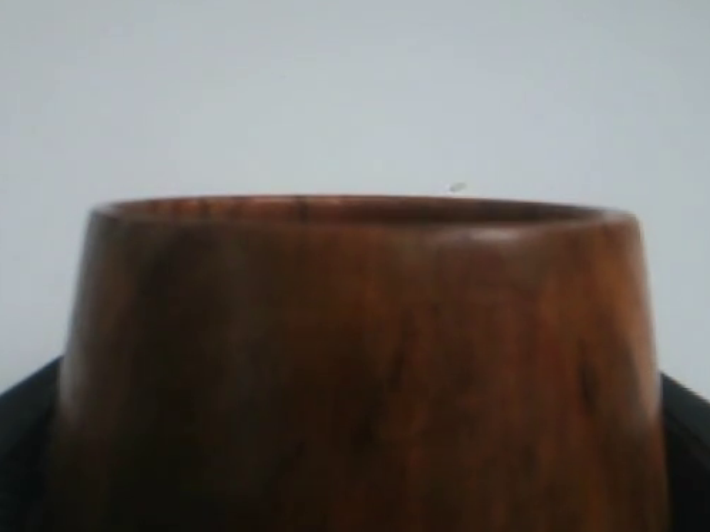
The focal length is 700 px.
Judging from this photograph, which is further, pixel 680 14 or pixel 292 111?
pixel 680 14

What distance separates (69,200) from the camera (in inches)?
7.77

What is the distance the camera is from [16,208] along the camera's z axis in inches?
7.59

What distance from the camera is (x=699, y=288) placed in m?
0.205

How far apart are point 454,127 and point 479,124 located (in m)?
0.010

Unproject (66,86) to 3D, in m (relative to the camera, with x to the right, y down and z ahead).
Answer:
(-0.099, -0.061, 0.236)

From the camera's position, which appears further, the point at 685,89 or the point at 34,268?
the point at 685,89

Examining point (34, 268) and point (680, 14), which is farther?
point (680, 14)

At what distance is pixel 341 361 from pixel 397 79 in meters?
0.215

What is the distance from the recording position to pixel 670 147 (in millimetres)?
254

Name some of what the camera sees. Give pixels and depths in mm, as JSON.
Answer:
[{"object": "wooden cup", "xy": [354, 394], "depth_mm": 66}]

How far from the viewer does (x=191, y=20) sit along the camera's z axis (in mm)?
277

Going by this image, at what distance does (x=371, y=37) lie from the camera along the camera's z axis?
28.5cm

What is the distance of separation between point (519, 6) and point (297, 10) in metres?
0.105

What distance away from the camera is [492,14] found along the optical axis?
312 mm

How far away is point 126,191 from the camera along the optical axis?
0.203 meters

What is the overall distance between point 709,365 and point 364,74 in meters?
0.153

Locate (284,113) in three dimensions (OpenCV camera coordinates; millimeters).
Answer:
(-24, -53, 240)
